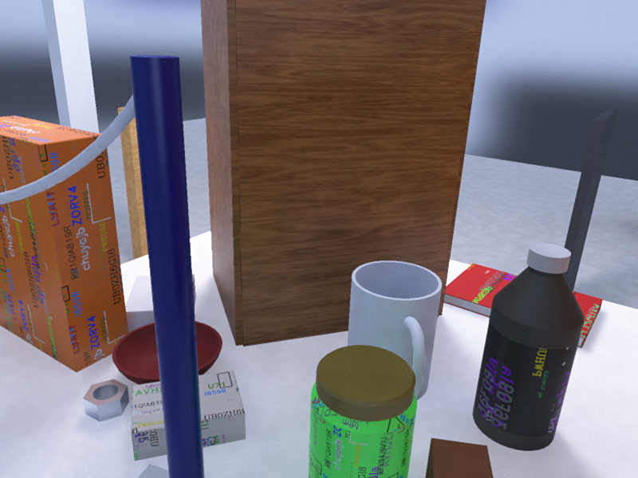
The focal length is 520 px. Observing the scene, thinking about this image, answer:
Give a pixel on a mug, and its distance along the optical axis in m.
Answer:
(396,314), 0.442 m

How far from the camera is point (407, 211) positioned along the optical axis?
0.56 meters

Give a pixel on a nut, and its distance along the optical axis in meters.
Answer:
(106, 406), 0.442 meters

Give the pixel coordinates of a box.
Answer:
[59, 246]

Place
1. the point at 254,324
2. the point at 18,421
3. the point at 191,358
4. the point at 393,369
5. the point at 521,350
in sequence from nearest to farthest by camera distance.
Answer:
1. the point at 191,358
2. the point at 393,369
3. the point at 521,350
4. the point at 18,421
5. the point at 254,324

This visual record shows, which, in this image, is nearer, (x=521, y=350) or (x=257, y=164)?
(x=521, y=350)

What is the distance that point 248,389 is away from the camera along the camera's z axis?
49.1cm

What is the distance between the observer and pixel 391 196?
54.8 centimetres

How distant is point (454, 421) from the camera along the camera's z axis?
460mm

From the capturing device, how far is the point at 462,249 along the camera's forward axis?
8.989 feet

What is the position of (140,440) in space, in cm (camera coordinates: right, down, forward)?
(-13.8, 15.6, 39.9)

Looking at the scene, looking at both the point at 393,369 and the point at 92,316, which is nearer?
the point at 393,369

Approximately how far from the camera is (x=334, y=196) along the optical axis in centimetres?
52.7

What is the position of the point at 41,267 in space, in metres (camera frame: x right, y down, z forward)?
(-0.258, 0.026, 0.481)

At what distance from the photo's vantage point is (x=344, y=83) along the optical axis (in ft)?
1.60

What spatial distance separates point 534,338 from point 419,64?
0.915 ft

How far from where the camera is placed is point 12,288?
0.53 meters

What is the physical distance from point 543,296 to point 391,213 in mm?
200

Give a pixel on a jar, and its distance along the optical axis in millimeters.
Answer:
(362, 414), 312 millimeters

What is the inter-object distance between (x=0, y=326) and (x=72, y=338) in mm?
149

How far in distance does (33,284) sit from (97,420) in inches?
5.99
